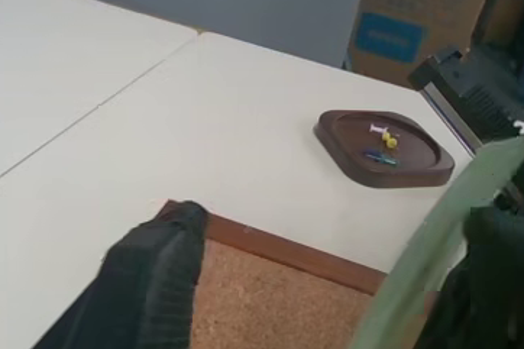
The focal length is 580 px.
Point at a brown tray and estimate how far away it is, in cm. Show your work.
Position in the image: (424, 167)
Endpoints: (325, 147), (447, 152)
Span in pixels = sqrt((447 - 325)**2 + (152 - 147)**2) = 122 px
Actual span ~ 9.3 cm
Depth = focal length * actual span / span in pixels = 580 * 9.3 / 122 = 44.2 cm
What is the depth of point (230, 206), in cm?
35.0
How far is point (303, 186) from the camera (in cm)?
38.5
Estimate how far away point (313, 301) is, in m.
0.28
